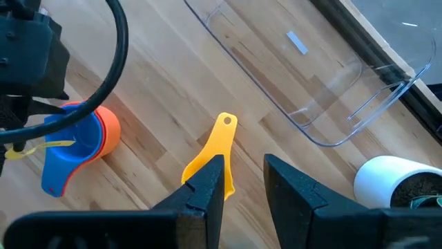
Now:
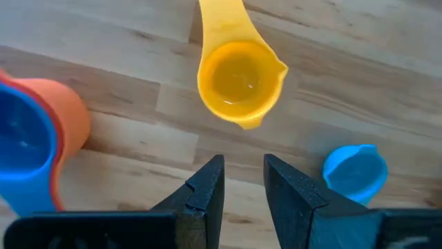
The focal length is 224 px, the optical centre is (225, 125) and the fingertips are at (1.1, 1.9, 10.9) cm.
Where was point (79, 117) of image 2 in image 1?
[113, 140]
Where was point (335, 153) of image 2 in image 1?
out of view
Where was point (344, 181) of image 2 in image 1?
out of view
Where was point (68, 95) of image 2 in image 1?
[116, 124]
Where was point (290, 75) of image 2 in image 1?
[235, 194]
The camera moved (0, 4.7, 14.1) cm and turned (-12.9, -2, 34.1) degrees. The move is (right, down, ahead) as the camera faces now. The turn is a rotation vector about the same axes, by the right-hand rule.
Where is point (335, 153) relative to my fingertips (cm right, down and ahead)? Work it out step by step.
Same point in image 1: out of view, so can't triangulate
Estimated depth ≈ 24.1 cm
Right of the camera = (x - centre x) × depth / focal length = (335 - 225) × 24.1 / 224 = 11.8 cm
Down from the camera = (y - centre y) × depth / focal length = (153 - 125) × 24.1 / 224 = 3.0 cm
From the fingertips = (right, down, depth) - fingertips = (11.8, 3.0, 24.1) - (1.1, 1.9, 10.9) = (10.7, 1.1, 13.2) cm
Would closing now pinch that exact spot? no
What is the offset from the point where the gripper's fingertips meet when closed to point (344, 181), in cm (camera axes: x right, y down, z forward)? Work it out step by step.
Same point in image 1: out of view, so can't triangulate
Estimated depth ≈ 23.4 cm
Right of the camera = (x - centre x) × depth / focal length = (344 - 225) × 23.4 / 224 = 12.4 cm
Down from the camera = (y - centre y) × depth / focal length = (181 - 125) × 23.4 / 224 = 5.8 cm
From the fingertips = (right, down, depth) - fingertips = (12.4, 5.8, 23.4) - (1.1, 1.9, 10.9) = (11.3, 3.9, 12.5) cm
Would closing now pinch that exact spot? no
